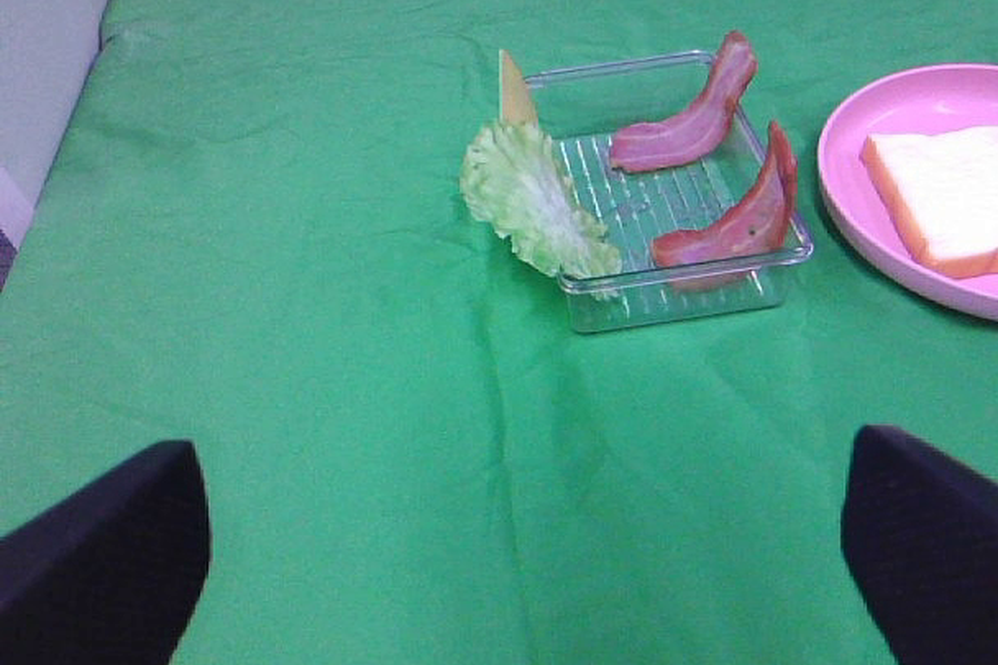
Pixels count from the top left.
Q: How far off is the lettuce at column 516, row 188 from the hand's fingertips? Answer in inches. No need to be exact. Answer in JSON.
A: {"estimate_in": 13}
